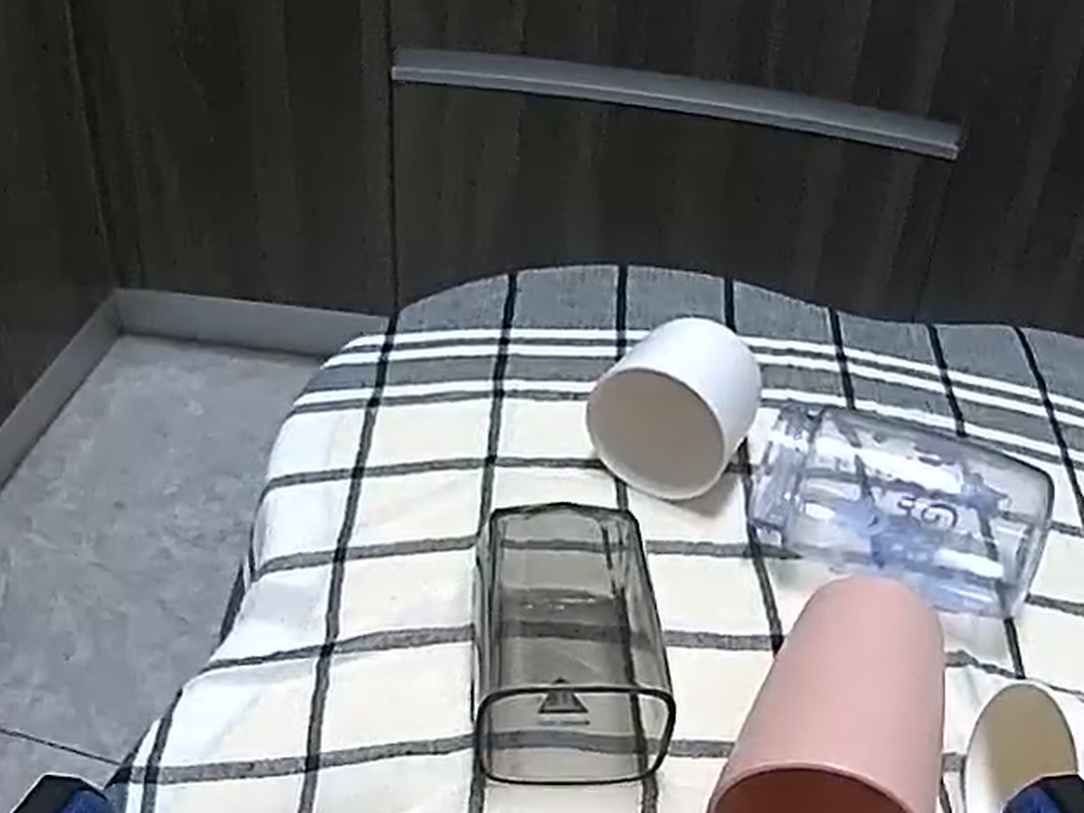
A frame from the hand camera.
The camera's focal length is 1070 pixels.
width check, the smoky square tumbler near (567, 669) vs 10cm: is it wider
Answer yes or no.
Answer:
No
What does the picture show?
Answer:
Several cups lie on a checked cloth in front of dark wood-grain cabinets.
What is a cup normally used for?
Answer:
It is used for holding drinks.
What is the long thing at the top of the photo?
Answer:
It is a grey metallic handle on the dark cabinet front.
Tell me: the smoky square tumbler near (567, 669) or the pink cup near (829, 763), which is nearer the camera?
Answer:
Of the smoky square tumbler near (567, 669) and the pink cup near (829, 763), the shallower in depth is the pink cup.
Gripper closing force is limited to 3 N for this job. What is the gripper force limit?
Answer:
3 N
